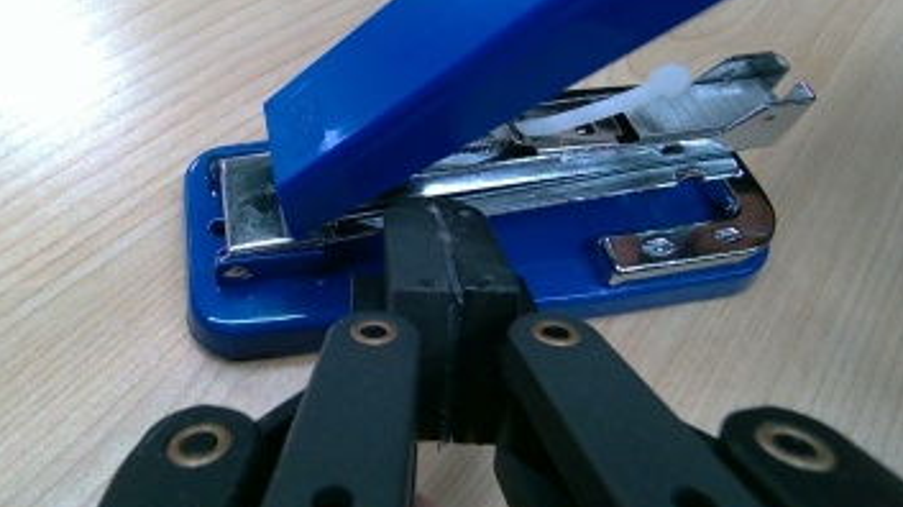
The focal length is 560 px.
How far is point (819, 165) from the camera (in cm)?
15.8
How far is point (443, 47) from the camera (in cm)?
8.0
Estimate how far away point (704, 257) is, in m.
0.117
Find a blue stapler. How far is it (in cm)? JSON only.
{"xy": [431, 111], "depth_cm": 8.2}
